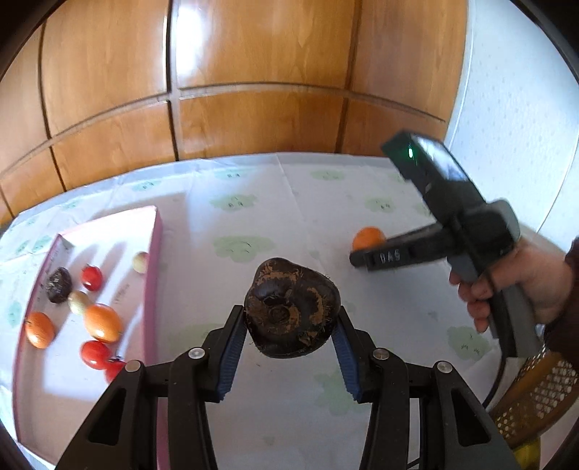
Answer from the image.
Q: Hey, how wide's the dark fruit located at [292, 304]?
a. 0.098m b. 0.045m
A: b
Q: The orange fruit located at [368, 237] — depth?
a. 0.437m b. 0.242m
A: b
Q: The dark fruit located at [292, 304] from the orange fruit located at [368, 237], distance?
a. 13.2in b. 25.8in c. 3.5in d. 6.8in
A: d
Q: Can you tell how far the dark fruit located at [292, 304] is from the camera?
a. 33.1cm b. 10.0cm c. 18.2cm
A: b
